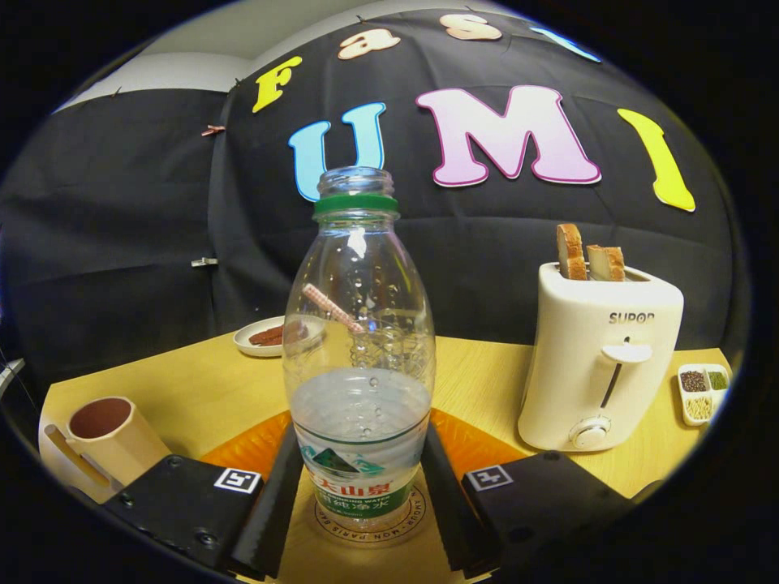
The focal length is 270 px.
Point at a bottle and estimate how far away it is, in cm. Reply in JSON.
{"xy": [358, 315], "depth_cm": 8.9}
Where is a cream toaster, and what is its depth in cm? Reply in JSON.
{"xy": [567, 400], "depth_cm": 13.5}
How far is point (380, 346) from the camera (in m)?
0.090
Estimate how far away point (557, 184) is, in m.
0.331
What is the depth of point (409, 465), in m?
0.098
